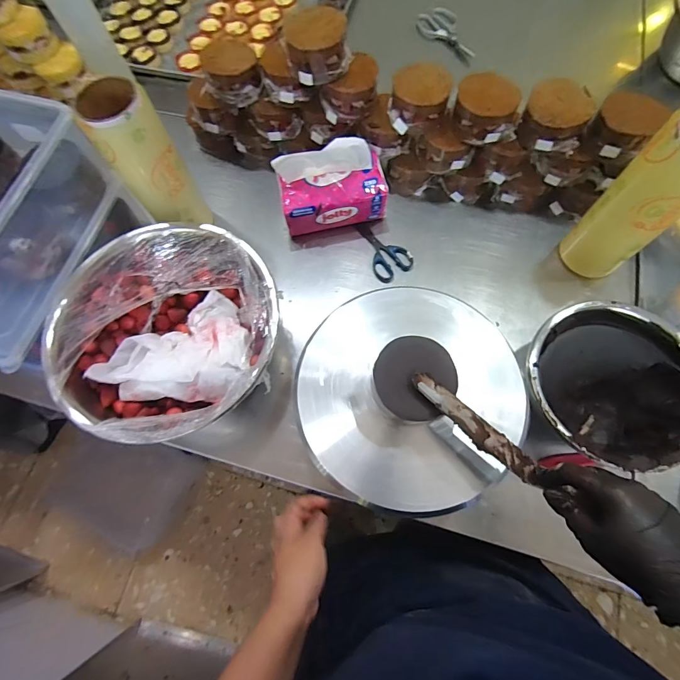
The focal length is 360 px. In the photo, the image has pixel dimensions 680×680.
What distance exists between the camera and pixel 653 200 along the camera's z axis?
0.480m

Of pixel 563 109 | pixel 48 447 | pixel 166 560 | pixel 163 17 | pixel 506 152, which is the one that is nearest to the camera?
pixel 563 109

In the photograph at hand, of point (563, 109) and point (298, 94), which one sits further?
point (298, 94)

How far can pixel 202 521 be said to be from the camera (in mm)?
1161

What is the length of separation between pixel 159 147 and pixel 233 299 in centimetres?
24.2

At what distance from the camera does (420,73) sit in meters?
0.593

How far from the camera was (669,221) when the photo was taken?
1.638 feet

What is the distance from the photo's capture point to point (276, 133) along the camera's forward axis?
69.0 centimetres

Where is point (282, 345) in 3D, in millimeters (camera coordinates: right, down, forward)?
(-101, 10, 638)

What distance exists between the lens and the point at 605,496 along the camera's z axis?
303 millimetres

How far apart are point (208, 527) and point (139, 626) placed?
11.52 inches

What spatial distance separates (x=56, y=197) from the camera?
540 millimetres

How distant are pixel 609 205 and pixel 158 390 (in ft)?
2.334

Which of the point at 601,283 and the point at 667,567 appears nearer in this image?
the point at 667,567

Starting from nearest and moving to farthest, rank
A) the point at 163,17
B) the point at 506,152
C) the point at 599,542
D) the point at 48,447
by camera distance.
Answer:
the point at 599,542 < the point at 506,152 < the point at 163,17 < the point at 48,447

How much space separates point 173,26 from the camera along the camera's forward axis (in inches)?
34.57

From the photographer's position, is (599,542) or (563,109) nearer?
(599,542)

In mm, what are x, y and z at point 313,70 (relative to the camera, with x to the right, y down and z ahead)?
(-43, -431, 581)

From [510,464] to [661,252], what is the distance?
526 millimetres

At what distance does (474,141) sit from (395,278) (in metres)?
0.256

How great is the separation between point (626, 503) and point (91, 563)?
4.541ft

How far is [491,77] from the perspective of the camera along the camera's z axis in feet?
1.869

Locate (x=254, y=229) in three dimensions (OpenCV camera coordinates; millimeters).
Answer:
(-169, -220, 721)
